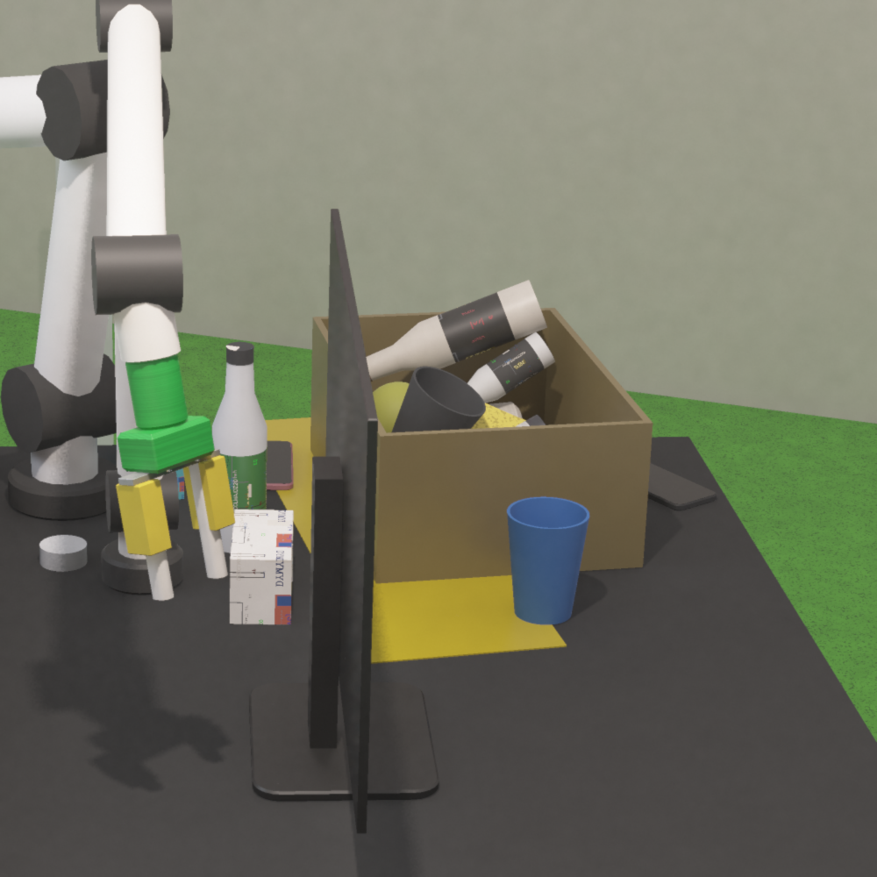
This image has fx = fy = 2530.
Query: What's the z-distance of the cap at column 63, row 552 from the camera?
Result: 2.73 meters
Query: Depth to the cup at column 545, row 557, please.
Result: 2.61 meters
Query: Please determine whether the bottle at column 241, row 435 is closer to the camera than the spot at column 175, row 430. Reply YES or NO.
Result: NO
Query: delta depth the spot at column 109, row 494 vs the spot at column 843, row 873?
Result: 0.46 meters
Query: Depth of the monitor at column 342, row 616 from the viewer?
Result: 2.29 meters
